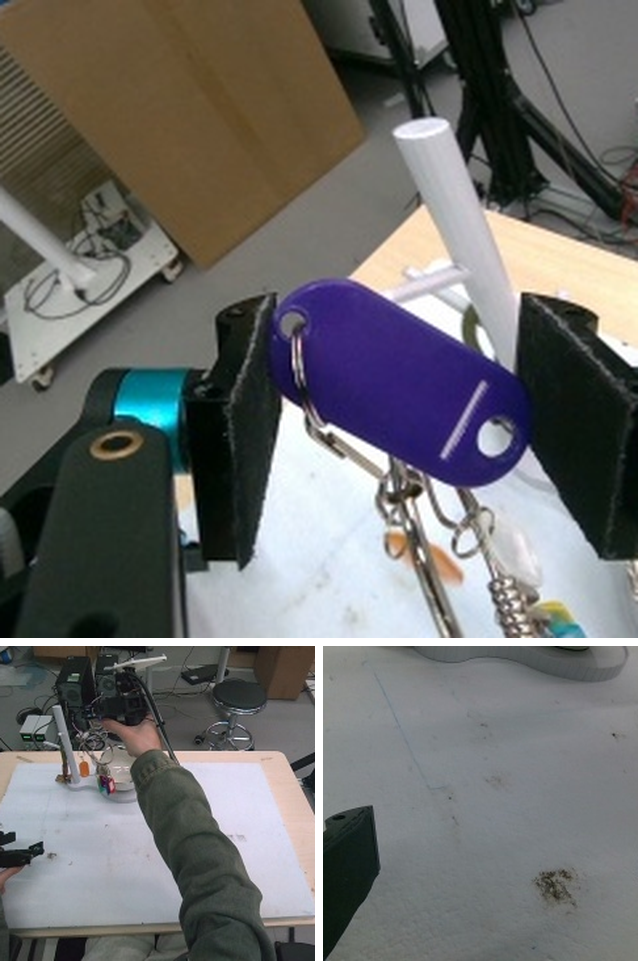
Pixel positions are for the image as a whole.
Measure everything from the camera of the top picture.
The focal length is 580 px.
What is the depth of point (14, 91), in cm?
190.6
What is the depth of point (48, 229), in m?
1.994
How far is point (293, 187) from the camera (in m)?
1.937
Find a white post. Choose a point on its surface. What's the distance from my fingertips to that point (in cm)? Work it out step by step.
Where the fingertips would meet: at (385, 352), depth ≈ 11.2 cm
White post: at (461, 224), depth ≈ 22.5 cm
Forward = object depth - fingertip depth = 22.5 - 11.2 = 11.3 cm
Right of the fingertips ≈ 3.8 cm
Down from the fingertips ≈ -4.3 cm
Total distance = √(forward² + right² + down²) = √(11.3² + 3.8² + (-4.3)²) = 12.7 cm
